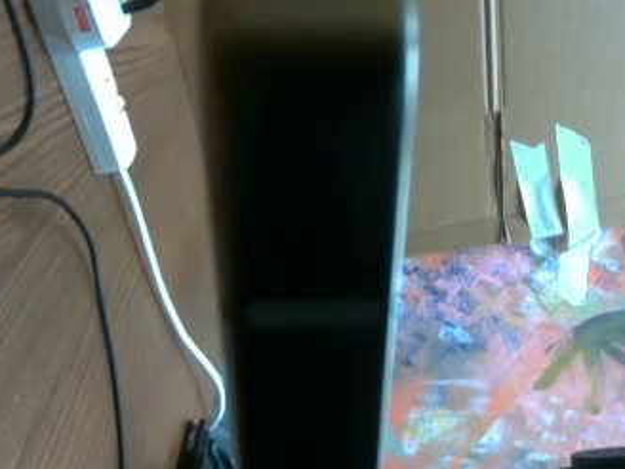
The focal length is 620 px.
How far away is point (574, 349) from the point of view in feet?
3.787

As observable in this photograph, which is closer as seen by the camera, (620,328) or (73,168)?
(73,168)

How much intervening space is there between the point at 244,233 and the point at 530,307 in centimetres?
114.1

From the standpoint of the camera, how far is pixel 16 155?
1.344 feet

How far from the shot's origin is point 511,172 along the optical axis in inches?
38.59

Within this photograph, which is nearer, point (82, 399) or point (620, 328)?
point (82, 399)

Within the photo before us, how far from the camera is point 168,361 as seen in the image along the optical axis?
63.0cm

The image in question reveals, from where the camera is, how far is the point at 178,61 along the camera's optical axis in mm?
872

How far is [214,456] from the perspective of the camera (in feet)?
2.112

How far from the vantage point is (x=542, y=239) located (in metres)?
1.039

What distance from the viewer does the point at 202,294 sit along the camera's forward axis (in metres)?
0.804

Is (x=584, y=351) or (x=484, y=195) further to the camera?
(x=584, y=351)

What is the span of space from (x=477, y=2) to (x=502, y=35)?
5.9cm

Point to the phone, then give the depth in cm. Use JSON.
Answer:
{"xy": [309, 265], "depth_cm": 5.0}

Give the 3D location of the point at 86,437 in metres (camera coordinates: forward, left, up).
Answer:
(0.438, 0.162, -0.146)

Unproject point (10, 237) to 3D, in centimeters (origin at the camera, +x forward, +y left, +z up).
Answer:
(38.7, 18.9, -0.2)

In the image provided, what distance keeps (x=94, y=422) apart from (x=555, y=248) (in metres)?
0.841

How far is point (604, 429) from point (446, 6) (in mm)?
911
